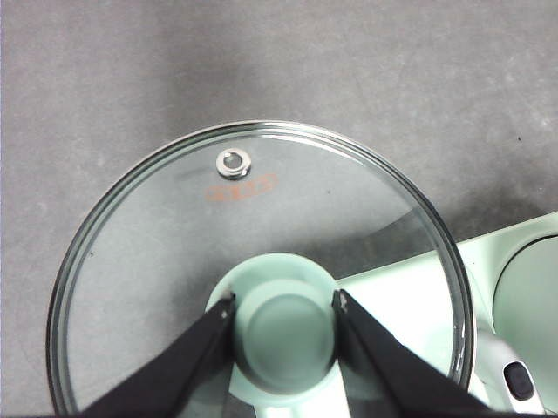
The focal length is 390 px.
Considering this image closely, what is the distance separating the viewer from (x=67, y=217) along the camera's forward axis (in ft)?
1.207

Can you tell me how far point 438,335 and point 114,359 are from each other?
0.888ft

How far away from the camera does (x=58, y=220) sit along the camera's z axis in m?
0.366

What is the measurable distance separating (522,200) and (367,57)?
0.227 m

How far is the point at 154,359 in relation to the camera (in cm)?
8.4

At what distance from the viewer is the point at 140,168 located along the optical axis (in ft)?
0.543

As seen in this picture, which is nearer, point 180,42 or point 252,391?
point 252,391

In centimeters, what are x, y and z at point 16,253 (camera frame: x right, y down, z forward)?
(-24.1, 4.0, 35.6)

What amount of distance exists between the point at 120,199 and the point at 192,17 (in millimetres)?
332

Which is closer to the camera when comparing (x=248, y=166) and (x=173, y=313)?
(x=248, y=166)

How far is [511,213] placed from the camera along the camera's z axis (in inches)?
16.50

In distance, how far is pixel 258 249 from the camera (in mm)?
381

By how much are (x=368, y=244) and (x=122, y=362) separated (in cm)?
25.1

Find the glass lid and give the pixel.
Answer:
(158, 262)

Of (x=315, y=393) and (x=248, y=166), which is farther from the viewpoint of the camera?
(x=248, y=166)

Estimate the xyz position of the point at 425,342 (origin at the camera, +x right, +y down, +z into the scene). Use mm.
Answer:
(101, 97, 288)

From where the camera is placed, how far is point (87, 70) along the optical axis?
1.308 ft

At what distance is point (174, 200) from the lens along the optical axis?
14.98 inches
